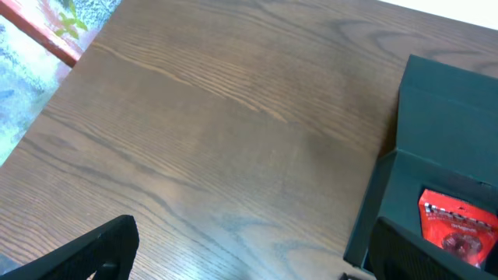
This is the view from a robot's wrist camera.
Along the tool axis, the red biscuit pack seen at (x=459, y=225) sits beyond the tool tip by 0.208 metres.
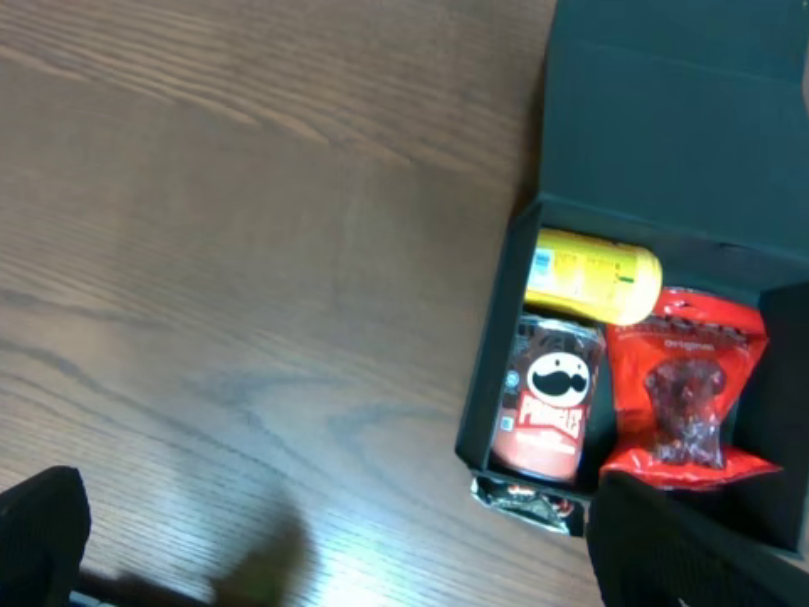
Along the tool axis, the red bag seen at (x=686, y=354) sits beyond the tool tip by 0.250 metres.
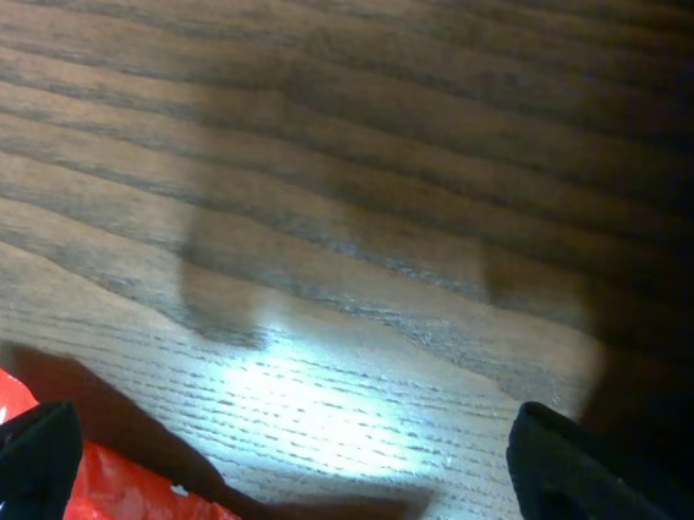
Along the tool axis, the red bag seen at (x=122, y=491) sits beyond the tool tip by 0.017 metres.
